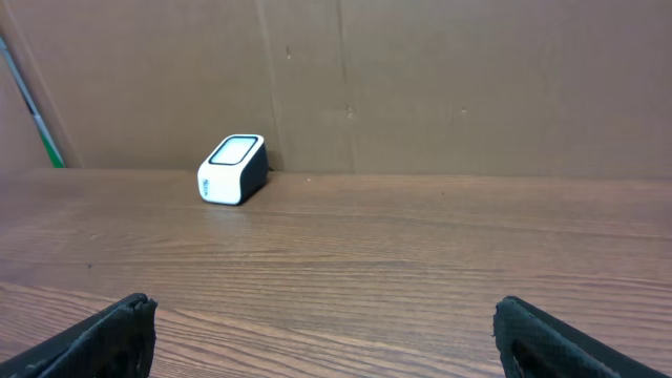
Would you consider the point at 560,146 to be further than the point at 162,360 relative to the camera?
Yes

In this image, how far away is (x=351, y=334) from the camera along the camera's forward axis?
0.314m

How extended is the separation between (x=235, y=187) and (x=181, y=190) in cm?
17.2

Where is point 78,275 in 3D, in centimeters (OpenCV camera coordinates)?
(-33.5, 11.5, 44.3)

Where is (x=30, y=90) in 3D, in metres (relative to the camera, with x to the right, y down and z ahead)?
(-0.784, -0.252, 0.876)

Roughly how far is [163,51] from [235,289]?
536 millimetres

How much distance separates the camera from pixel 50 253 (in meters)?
0.500

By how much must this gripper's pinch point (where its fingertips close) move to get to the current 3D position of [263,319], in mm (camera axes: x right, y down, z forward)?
(-70, 98, 246)

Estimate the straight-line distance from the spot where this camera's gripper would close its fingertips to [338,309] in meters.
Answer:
0.264

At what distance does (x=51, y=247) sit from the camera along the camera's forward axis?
0.516 meters

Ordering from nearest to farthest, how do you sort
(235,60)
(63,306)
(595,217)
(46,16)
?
(63,306), (595,217), (235,60), (46,16)

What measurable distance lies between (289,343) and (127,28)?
70.4 cm

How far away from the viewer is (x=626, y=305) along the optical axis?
0.309 m

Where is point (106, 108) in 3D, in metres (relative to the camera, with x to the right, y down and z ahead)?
(-0.540, -0.189, 0.806)

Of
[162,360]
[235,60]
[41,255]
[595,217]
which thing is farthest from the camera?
[235,60]

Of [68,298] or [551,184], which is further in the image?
[551,184]

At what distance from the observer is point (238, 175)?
55.6 centimetres

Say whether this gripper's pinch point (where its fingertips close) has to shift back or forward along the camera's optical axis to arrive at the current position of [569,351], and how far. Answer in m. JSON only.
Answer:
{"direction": "back", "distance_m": 0.029}

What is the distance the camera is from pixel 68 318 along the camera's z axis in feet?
1.216

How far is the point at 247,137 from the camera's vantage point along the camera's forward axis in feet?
2.066

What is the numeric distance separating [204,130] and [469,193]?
544 mm

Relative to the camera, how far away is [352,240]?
0.450 metres

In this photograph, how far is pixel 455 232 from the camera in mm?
443

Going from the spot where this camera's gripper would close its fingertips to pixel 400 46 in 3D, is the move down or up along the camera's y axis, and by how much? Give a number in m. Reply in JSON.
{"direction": "up", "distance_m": 0.257}

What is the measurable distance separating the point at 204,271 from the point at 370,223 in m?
0.229

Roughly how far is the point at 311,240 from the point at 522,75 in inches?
15.57

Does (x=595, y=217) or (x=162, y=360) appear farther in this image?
(x=595, y=217)
